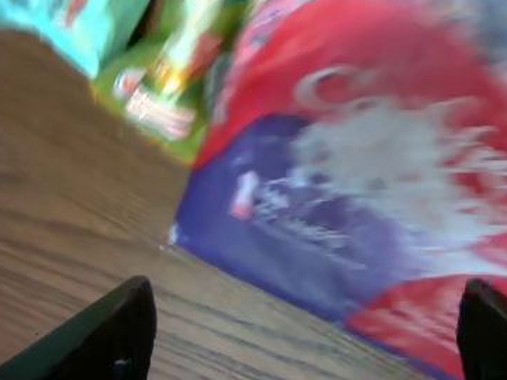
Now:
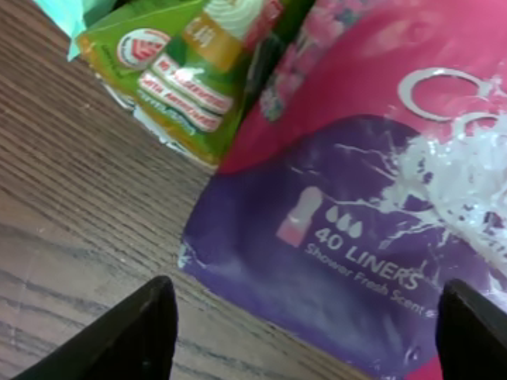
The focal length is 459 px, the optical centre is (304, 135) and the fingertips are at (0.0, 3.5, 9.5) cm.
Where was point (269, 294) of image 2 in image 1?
[234, 258]
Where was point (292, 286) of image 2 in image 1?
[248, 250]
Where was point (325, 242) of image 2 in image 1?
[267, 214]
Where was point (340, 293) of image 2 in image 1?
[284, 253]
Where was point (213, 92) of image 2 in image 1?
[179, 107]
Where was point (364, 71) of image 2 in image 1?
[272, 78]
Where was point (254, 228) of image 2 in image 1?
[216, 208]
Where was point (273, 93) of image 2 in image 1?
[220, 103]
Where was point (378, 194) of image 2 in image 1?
[292, 173]
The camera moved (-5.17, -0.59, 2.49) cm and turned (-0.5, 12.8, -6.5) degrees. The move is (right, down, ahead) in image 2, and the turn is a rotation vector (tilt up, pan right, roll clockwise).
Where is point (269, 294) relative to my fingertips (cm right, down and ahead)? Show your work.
In image 1: (234, 258)
Lens distortion: small
Without the rotation = (234, 258) rotated by (0.5, -12.8, 6.5) degrees = (109, 246)
Shift in x = 109 - 269 = -160 px
Pixels from centre = 109 - 304 = -195 px
Depth = (focal length * move right - pixels from centre * move ahead) / shift = (459 * (-5.17) - (-195) * 2.49) / (-160) = (-2373.03 - (-485.55)) / (-160) = -1887.48 / (-160) = 11.8 cm
Right of the camera = (x - centre x) * depth / focal length = (269 - 304) * 11.8 / 459 = -0.9 cm
Down from the camera = (y - centre y) * depth / focal length = (294 - 135) * 11.8 / 459 = 4.1 cm
Offset = (right, down, depth) - fingertips = (-0.9, 4.1, 11.8) - (0.0, 3.5, 9.5) = (-0.9, 0.6, 2.3) cm
Between the fingers? no
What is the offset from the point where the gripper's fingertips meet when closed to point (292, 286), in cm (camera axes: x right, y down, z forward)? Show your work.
In image 1: (248, 250)
Lens distortion: small
Without the rotation = (248, 250) rotated by (0.5, -12.8, 6.5) degrees = (126, 239)
Shift in x = 126 - 292 = -166 px
Pixels from centre = 126 - 304 = -178 px
Depth = (focal length * move right - pixels from centre * move ahead) / shift = (459 * (-5.17) - (-178) * 2.49) / (-166) = (-2373.03 - (-443.22)) / (-166) = -1929.81 / (-166) = 11.6 cm
Right of the camera = (x - centre x) * depth / focal length = (292 - 304) * 11.6 / 459 = -0.3 cm
Down from the camera = (y - centre y) * depth / focal length = (286 - 135) * 11.6 / 459 = 3.8 cm
Offset = (right, down, depth) - fingertips = (-0.3, 3.8, 11.6) - (0.0, 3.5, 9.5) = (-0.3, 0.3, 2.1) cm
Between the fingers? no
